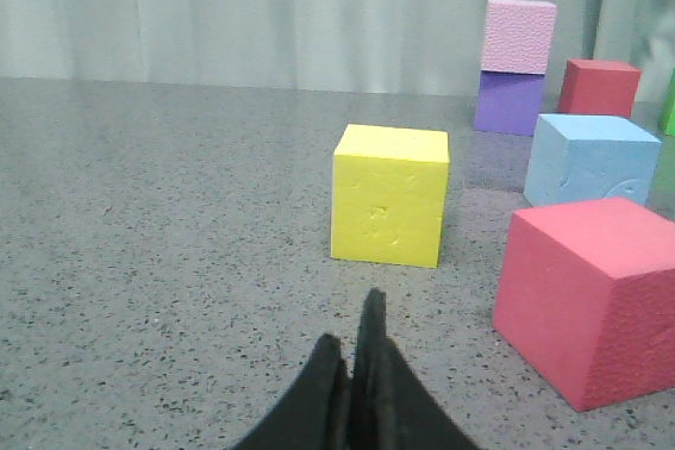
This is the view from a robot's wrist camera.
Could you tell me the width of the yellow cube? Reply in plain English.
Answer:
It measures about 2.3 inches.
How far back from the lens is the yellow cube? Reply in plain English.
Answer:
It's 12.1 inches away.
